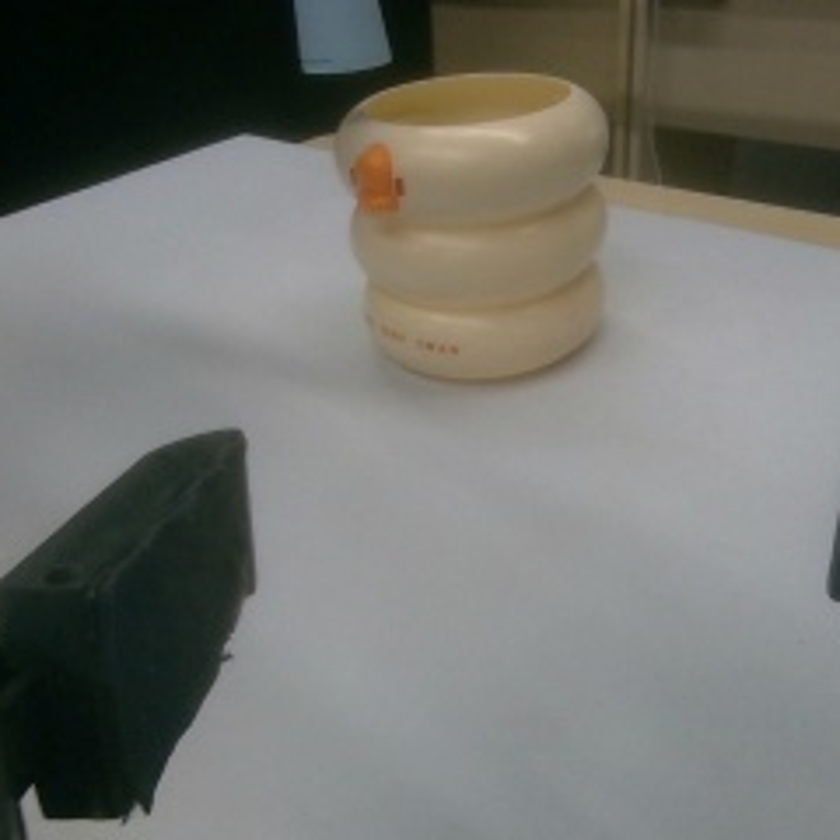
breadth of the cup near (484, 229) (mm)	96
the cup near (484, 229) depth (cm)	27
